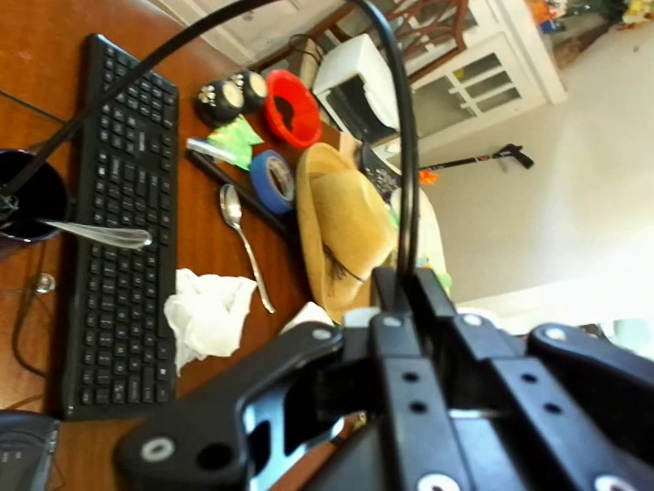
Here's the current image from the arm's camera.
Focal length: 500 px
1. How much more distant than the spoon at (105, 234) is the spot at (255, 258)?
Approximately 0.27 m.
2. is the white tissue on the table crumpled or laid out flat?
the white tissue is crumpled up.
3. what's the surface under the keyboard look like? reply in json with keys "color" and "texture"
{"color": "reddish brown", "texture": "wood"}
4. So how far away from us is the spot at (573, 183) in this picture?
Around 2.35 m.
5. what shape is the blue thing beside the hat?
it's a round ring, like a roll of tape.
